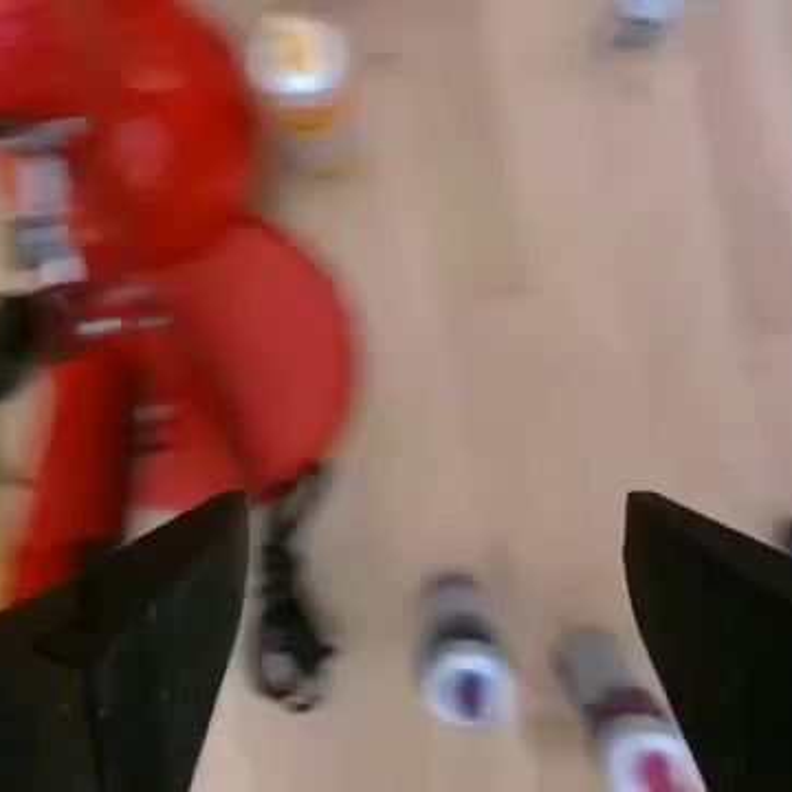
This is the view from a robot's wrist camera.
Input: left or right of the jaws: the purple bottle at x=465, y=658
Output: Right.
Input: left or right of the jaws: the dark red bottle at x=628, y=744
Output: Right.
Input: Give the along-axis distance from the fingertip plane to the dark red bottle at x=628, y=744.
Output: Around 10.2 cm.
Input: The purple bottle at x=465, y=658 — how far ahead of the fingertips along the approach axis?
Output: Around 11.5 cm.
Input: Relative to the claw's center line in the wrist camera, how far up or down is the purple bottle at x=465, y=658?
Output: Down 12.0 cm.
Input: Looking through the gripper camera, what's the vertical distance between the gripper's aim line and the dark red bottle at x=628, y=744?
Output: Down 14.8 cm.
